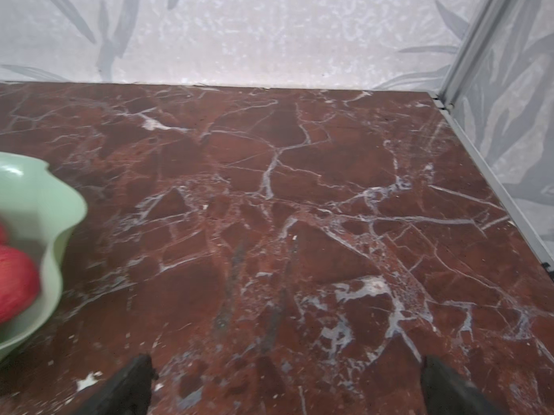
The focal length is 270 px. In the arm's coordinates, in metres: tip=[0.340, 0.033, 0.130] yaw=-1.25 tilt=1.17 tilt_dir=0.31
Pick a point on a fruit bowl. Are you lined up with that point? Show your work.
Fruit bowl: pixel (0, 183)
Where the gripper would land, going straight down: (276, 411)
Error right in the image ≈ -0.245 m
Error up in the image ≈ 0.153 m
Image right, in the arm's axes = (cos(yaw), sin(yaw)) = (cos(-1.25), sin(-1.25)) = (0.315, -0.949)
Image up, in the arm's axes = (-sin(yaw), cos(yaw)) = (0.949, 0.315)
Move = error right * image right + error up * image up = -0.245 * (0.315, -0.949) + 0.153 * (0.949, 0.315) = (0.068, 0.281) m
New position = tip + move = (0.340, 0.033) + (0.068, 0.281) = (0.408, 0.314) m
Distance to move = sqrt(0.068^2 + 0.281^2) = 0.289 m
Lined up (within 0.02 m)? 0.289 >= 0.02, so no
